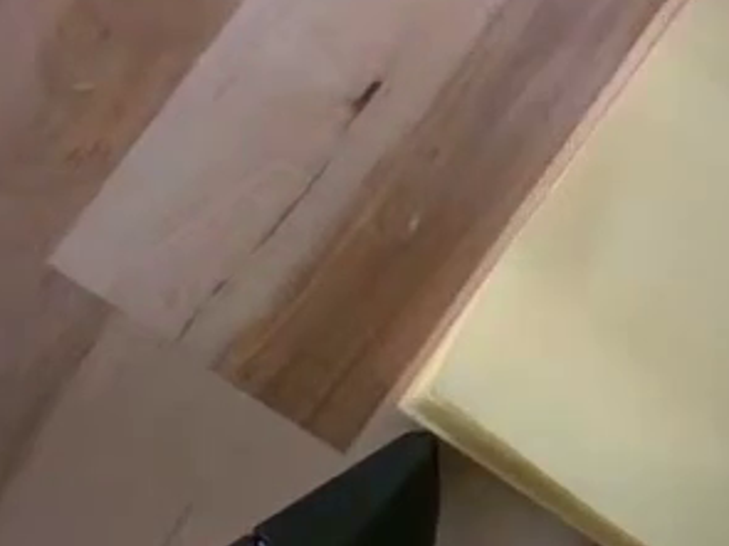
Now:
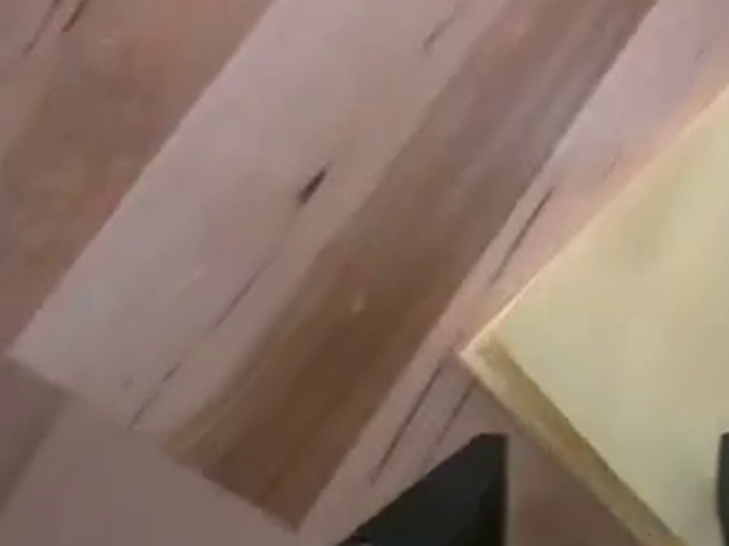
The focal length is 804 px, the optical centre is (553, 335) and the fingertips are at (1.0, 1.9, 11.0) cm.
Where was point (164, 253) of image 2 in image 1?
[210, 160]
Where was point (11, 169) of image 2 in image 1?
[48, 62]
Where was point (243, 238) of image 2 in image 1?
[293, 148]
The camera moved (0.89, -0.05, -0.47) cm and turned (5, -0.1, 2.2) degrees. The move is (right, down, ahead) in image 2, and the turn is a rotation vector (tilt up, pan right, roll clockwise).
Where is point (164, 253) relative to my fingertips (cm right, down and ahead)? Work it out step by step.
In image 1: (210, 160)
Lens distortion: small
Corrected for the turn = (210, 160) rotated by (-5, 0.1, -2.2) degrees = (211, 245)
Shift in x = 211 - 164 = 47 px
Pixels from centre = 211 - 553 = -342 px
Depth = (focal length * move right - pixels from centre * move ahead) / shift = (804 * 0.89 - (-342) * (-0.47)) / 47 = (715.56 - 160.74) / 47 = 554.82 / 47 = 11.8 cm
Right of the camera = (x - centre x) * depth / focal length = (164 - 553) * 11.8 / 804 = -5.7 cm
Down from the camera = (y - centre y) * depth / focal length = (253 - 335) * 11.8 / 804 = -1.2 cm
From the fingertips = (right, down, depth) - fingertips = (-5.7, -1.2, 11.8) - (1.0, 1.9, 11.0) = (-6.7, -3.1, 0.8) cm
Is that point where the fingertips would close? no
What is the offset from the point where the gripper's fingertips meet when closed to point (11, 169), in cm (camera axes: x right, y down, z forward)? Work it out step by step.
In image 1: (48, 62)
Lens distortion: small
Corrected for the turn = (48, 62) rotated by (-5, 0.1, -2.2) degrees = (54, 157)
Shift in x = 54 - 11 = 43 px
Pixels from centre = 54 - 553 = -499 px
Depth = (focal length * move right - pixels from centre * move ahead) / shift = (804 * 0.89 - (-499) * (-0.47)) / 43 = (715.56 - 234.53) / 43 = 481.03 / 43 = 11.2 cm
Right of the camera: about -7.7 cm
Down from the camera: about -2.3 cm
From the fingertips = (right, down, depth) - fingertips = (-7.7, -2.3, 11.2) - (1.0, 1.9, 11.0) = (-8.7, -4.2, 0.2) cm
Is that point where the fingertips would close? no
